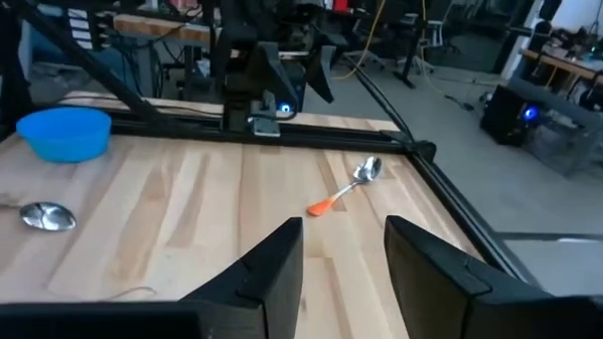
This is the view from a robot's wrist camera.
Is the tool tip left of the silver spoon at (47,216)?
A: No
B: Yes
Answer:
A
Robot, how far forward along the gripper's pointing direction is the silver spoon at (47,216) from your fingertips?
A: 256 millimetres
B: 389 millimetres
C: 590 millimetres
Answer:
A
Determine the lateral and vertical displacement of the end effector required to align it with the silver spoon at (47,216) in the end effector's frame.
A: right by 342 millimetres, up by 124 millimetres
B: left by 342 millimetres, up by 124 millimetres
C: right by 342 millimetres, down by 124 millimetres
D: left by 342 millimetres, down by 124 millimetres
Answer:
D
